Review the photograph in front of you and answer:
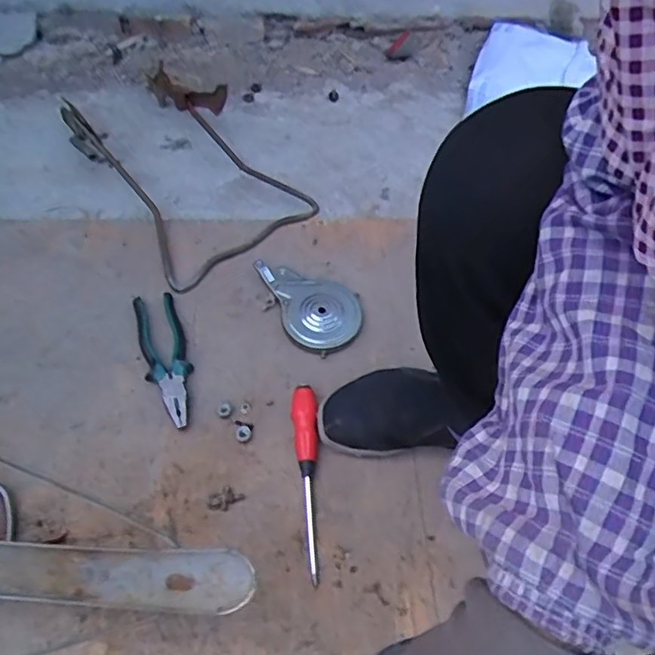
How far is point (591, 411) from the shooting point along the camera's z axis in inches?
9.22

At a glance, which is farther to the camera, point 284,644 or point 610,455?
point 284,644

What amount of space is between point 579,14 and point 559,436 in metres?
1.257

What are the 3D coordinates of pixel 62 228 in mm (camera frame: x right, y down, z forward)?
(-393, -147, 854)

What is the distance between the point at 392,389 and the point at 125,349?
0.347 metres

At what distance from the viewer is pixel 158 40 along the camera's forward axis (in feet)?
3.889

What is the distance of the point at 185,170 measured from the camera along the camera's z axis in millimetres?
976

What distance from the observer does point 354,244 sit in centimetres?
88.1

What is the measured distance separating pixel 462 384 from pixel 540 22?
3.344 feet

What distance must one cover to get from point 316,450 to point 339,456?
0.031m

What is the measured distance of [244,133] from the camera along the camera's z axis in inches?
40.28

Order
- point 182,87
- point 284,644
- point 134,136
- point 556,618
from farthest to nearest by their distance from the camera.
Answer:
point 182,87
point 134,136
point 284,644
point 556,618

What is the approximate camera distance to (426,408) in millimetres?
670

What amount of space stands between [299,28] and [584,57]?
0.570 m

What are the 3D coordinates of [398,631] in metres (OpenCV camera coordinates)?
(0.076, 0.325, 0.615)

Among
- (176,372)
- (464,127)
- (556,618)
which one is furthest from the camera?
(176,372)

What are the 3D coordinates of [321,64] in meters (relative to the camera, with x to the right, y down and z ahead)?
(-0.013, -0.535, 1.172)

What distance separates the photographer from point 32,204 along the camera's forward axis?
2.894ft

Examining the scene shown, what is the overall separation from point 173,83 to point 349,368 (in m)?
0.696

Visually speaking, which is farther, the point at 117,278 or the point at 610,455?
the point at 117,278

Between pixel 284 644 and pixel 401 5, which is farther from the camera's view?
pixel 401 5

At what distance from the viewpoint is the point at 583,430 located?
0.235 metres

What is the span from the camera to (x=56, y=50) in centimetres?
106.9
